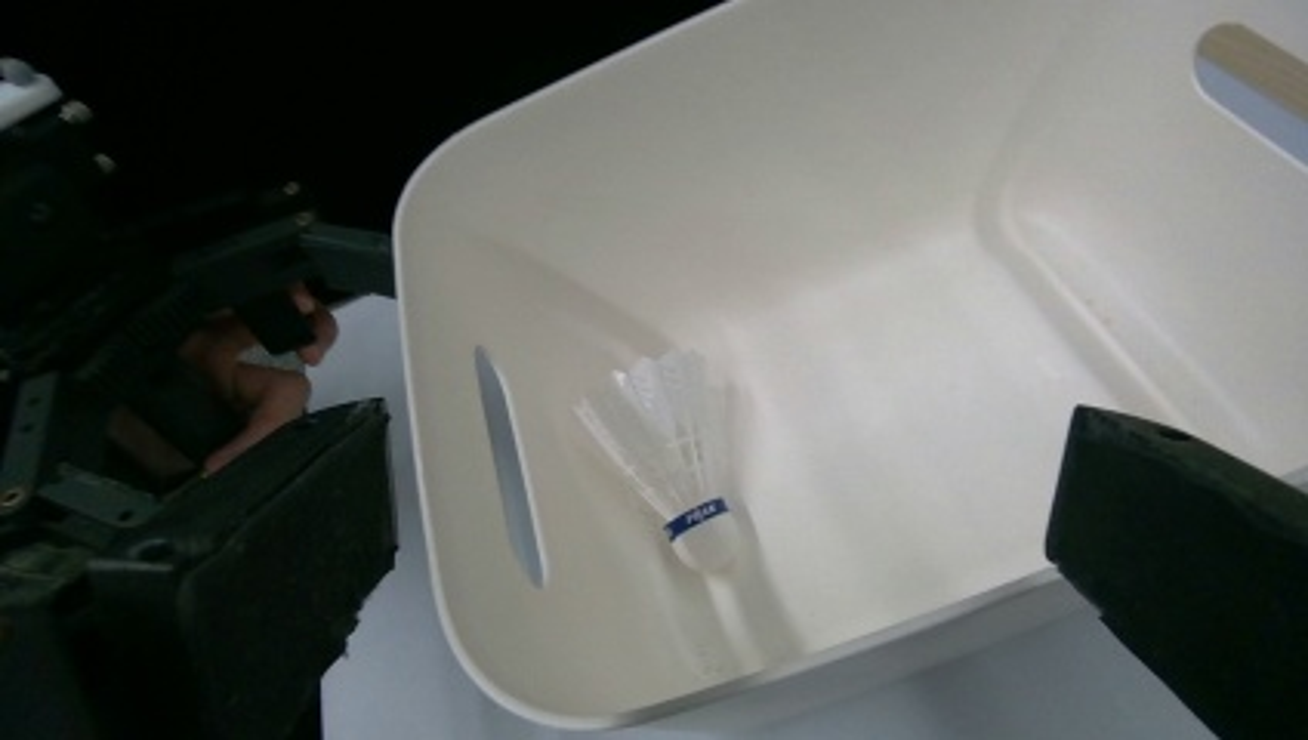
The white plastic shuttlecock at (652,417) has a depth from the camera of 0.263 metres.
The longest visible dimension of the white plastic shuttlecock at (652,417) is 0.075 metres.
